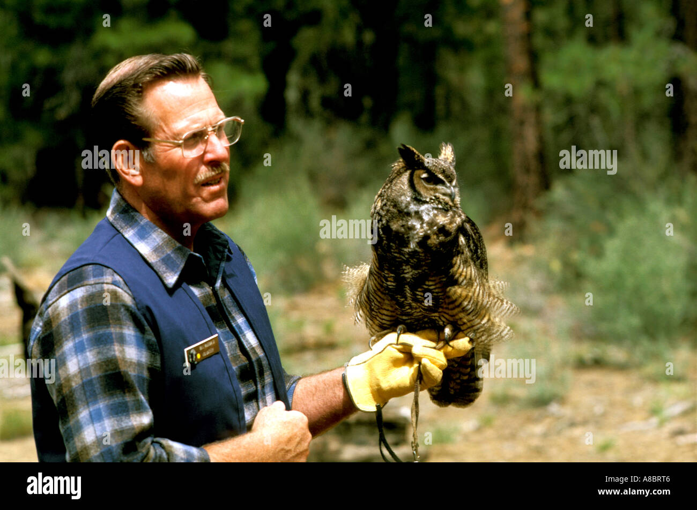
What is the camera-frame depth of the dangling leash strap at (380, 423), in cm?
227.3
